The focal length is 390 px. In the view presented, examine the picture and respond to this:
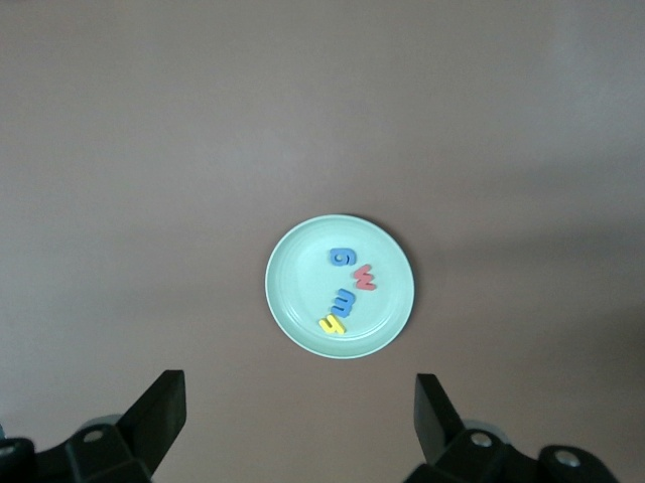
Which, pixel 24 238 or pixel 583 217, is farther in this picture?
pixel 24 238

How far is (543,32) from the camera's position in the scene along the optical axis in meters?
0.44

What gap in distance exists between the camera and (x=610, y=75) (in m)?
0.44

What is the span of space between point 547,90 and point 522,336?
307mm

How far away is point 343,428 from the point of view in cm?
58.9

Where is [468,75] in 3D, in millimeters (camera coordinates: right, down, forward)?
(169, -202, 461)

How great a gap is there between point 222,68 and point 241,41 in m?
0.04

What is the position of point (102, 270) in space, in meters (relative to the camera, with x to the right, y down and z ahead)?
(-0.351, 0.038, 0.609)

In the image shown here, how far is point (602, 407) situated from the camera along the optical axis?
511 millimetres

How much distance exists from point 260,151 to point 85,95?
27.4cm

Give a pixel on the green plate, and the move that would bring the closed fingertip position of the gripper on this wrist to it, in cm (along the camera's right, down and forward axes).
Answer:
(298, 302), offset (-2.8, 1.8, 39.0)

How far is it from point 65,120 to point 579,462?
69.3cm

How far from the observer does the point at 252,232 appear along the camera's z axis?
21.70 inches

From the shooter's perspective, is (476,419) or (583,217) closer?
(583,217)

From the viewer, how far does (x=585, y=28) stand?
0.43 meters

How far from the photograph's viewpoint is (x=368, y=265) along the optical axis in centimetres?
52.3

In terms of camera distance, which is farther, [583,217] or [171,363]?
[171,363]

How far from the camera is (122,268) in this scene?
0.60 m
